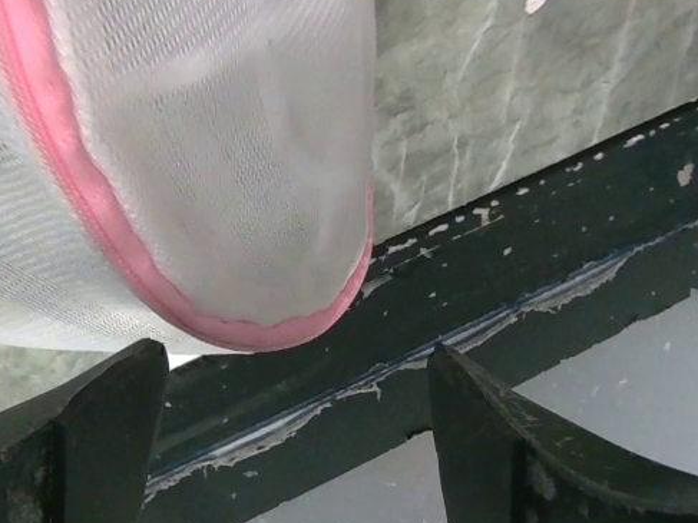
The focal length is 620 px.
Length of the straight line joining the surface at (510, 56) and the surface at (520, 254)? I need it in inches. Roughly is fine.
4 inches
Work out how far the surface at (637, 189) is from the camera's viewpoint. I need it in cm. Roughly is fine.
31 centimetres
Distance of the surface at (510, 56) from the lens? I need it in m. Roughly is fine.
0.25 metres
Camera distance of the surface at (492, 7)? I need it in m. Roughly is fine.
0.24 metres
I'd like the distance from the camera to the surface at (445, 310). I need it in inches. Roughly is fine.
12 inches
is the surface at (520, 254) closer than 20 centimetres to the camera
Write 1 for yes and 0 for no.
0
